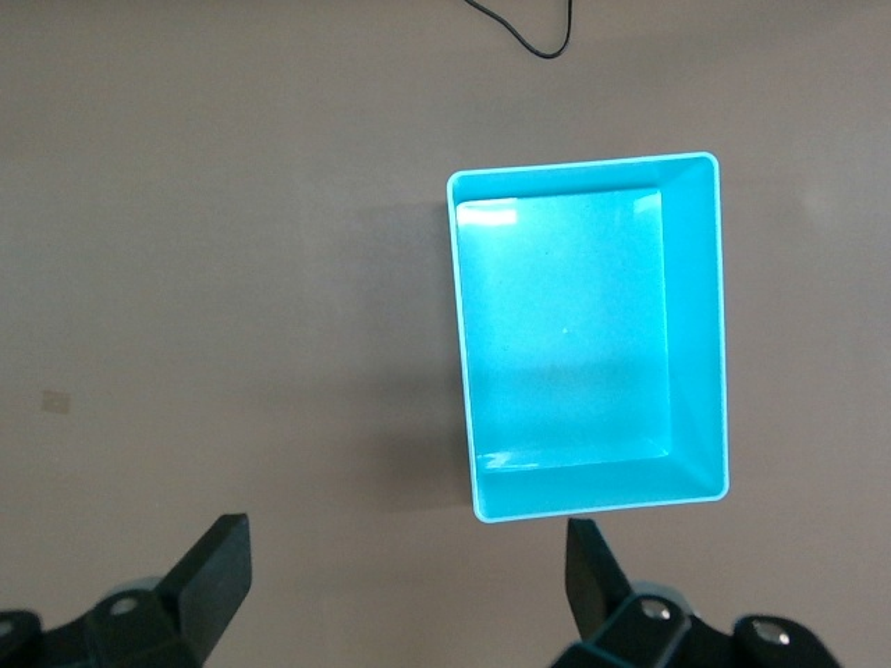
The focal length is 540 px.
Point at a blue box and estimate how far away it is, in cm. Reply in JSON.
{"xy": [589, 284], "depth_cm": 57.9}
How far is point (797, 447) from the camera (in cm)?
59.9
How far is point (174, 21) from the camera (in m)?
0.549
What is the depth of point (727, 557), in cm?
60.8
